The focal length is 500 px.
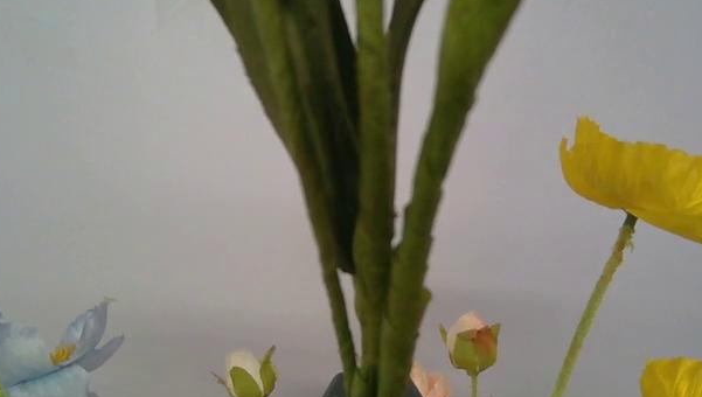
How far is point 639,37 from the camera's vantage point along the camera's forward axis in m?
0.423

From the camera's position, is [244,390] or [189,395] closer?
[244,390]

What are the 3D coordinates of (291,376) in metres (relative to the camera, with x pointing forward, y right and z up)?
(0.468, -0.056, -0.168)

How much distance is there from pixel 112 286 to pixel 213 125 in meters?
0.176

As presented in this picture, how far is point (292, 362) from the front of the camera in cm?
46.7

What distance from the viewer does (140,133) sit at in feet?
1.486

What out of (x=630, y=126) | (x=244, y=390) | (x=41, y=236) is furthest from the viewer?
(x=41, y=236)

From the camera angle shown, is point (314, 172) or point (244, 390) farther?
point (244, 390)

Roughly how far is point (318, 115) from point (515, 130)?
399mm

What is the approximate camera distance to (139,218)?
45.9cm

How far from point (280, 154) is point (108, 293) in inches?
8.15

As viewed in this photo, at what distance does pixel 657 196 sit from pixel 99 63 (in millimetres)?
452

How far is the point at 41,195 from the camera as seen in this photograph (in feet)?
1.512

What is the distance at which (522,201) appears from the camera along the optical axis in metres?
0.441

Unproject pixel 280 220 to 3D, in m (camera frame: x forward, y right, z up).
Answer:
(0.455, -0.063, -0.020)

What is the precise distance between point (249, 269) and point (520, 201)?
25.2 centimetres

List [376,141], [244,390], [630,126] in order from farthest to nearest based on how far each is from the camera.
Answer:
[630,126], [244,390], [376,141]

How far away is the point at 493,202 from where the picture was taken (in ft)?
1.451

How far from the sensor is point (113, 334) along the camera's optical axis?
0.468 meters

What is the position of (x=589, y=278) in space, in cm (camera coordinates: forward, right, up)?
(44.4, 21.6, -7.3)

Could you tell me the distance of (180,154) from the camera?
0.453 meters

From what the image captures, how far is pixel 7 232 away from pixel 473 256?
426mm

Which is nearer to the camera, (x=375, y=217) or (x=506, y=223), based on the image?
(x=375, y=217)
